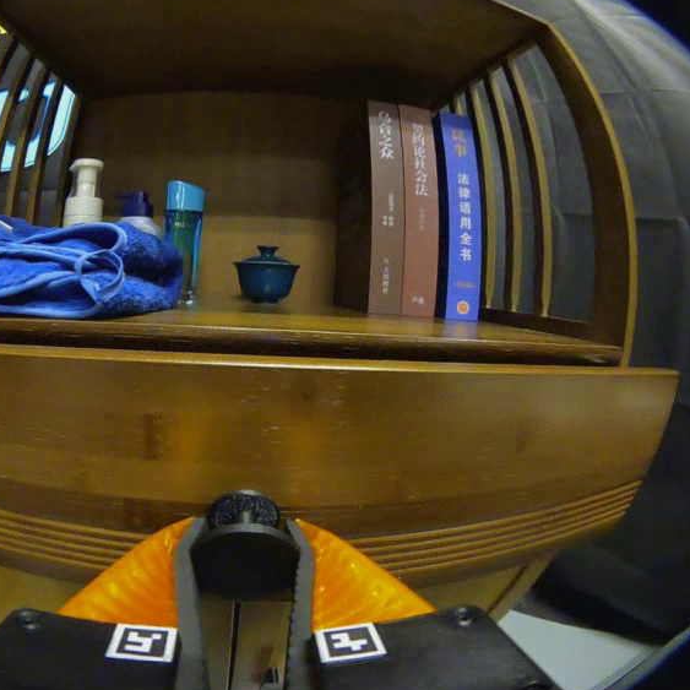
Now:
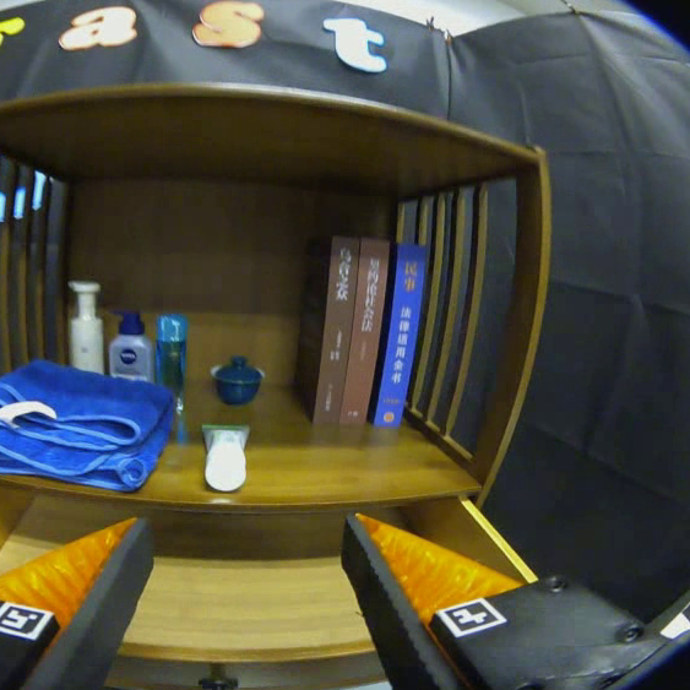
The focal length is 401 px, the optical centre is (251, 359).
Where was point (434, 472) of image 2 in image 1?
[550, 339]
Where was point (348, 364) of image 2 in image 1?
[406, 235]
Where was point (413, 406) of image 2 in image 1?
[490, 302]
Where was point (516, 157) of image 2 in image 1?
[529, 20]
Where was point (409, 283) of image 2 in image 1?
[461, 149]
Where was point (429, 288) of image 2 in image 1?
[481, 165]
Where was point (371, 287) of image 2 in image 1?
[419, 150]
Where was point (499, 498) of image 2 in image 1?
hidden
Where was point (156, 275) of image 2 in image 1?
[170, 178]
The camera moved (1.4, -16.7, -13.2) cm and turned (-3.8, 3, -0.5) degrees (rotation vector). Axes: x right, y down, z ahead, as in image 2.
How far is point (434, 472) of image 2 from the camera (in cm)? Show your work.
In image 1: (550, 339)
Lens distortion: too large to triangulate
Depth ≈ 37.6 cm
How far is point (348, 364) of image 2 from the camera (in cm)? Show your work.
In image 1: (406, 235)
Lens distortion: too large to triangulate
Depth ≈ 48.7 cm
